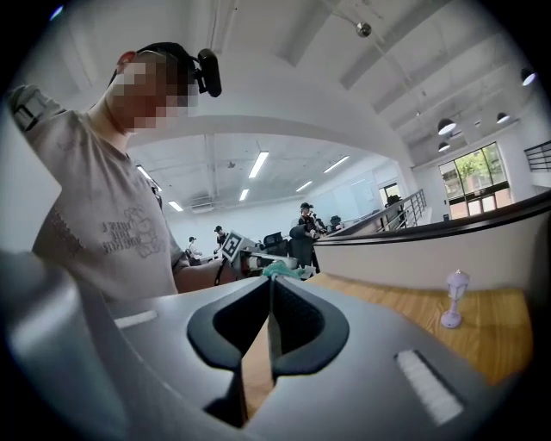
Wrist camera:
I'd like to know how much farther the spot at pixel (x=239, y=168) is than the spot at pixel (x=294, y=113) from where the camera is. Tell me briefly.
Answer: Close to 321 centimetres.
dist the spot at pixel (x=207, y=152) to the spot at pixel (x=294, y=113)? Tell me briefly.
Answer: About 285 centimetres apart.
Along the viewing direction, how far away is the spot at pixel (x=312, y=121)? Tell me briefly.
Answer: The spot at pixel (x=312, y=121) sits about 126 centimetres away.
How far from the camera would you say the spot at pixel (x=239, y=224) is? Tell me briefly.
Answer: Estimated at 584 centimetres.
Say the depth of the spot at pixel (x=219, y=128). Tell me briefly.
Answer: 98 centimetres, roughly.
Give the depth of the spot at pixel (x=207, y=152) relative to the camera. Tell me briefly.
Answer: Depth: 310 centimetres.
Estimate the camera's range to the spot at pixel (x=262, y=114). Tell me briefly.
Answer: Depth: 100 centimetres.
